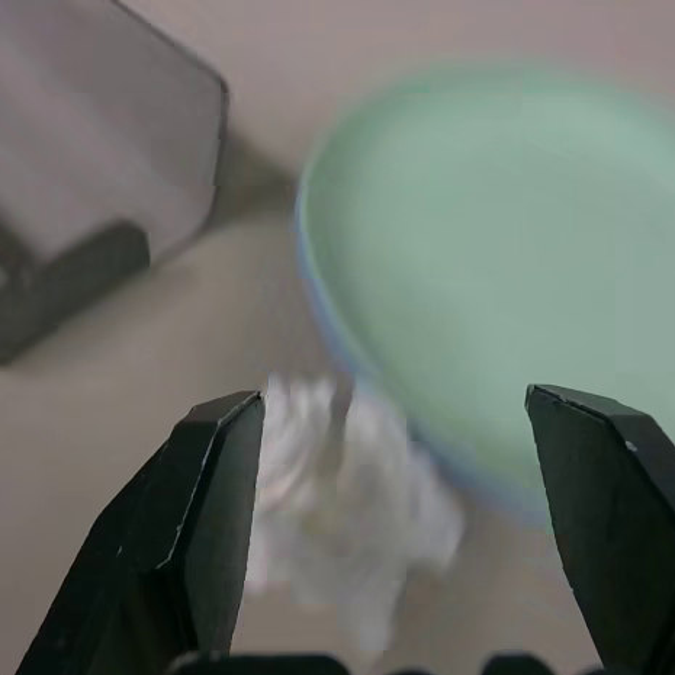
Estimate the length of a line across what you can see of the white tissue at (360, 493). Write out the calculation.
Actual span ≈ 5.7 cm
Edge pixels: (347, 622), (371, 396)
Span in the image = sqrt((371 - 347)^2 + (622 - 396)^2) = 227 px
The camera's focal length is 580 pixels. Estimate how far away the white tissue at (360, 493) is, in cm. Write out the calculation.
Depth = focal length * actual span / span in the image = 580 * 5.7 / 227 = 14.6 cm
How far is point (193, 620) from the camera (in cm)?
6.5
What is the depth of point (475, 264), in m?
0.198
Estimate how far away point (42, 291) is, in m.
0.144
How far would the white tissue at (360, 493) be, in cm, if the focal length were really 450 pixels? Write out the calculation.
Depth = focal length * actual span / span in the image = 450 * 5.7 / 227 = 11.3 cm
